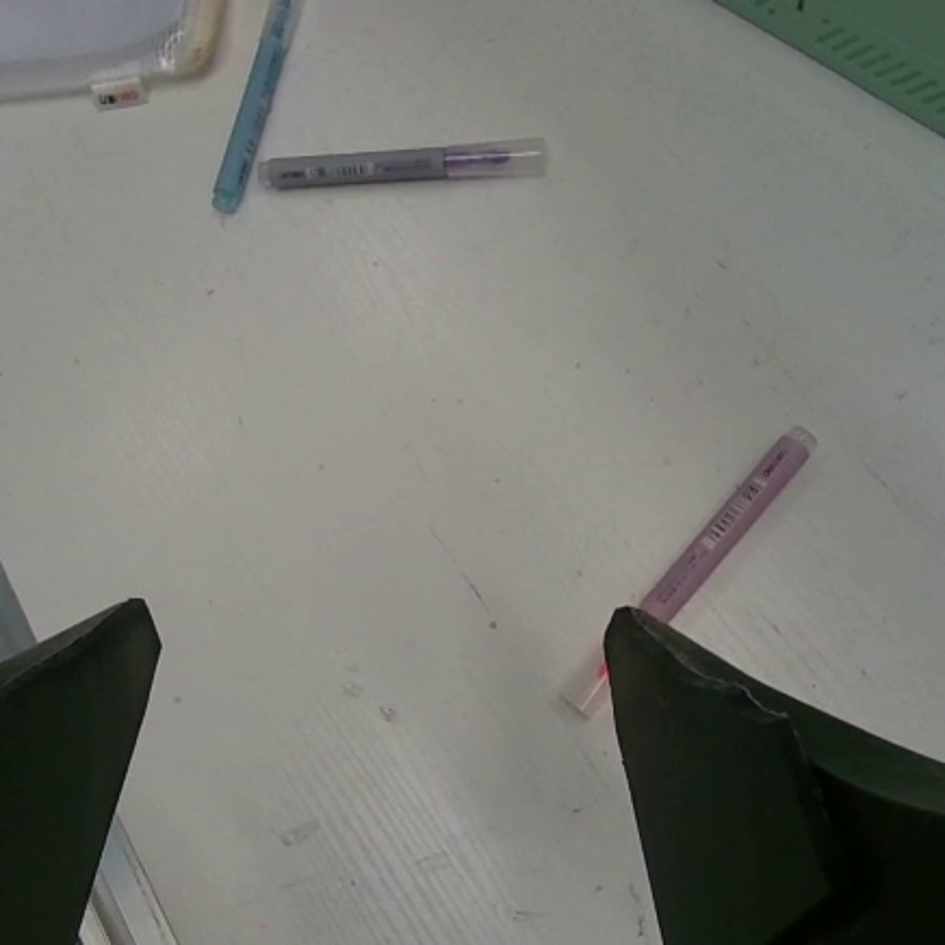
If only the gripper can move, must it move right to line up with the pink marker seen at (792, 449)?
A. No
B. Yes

B

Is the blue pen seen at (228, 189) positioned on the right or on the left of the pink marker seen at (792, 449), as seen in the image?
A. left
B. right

A

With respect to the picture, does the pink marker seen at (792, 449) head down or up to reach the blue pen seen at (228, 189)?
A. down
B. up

B

